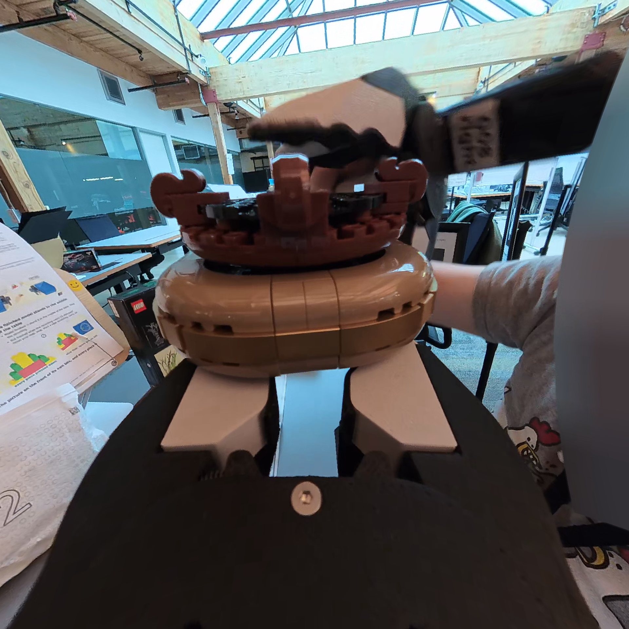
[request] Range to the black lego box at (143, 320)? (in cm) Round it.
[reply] approx. 58 cm
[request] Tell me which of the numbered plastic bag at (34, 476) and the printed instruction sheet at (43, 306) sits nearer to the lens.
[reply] the numbered plastic bag
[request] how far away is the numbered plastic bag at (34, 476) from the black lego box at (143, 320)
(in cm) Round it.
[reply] approx. 30 cm
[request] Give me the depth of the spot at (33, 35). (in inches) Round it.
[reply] approx. 141 in
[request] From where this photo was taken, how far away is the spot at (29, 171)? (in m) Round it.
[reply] approx. 3.70 m
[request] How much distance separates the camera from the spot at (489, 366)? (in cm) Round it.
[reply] approx. 101 cm
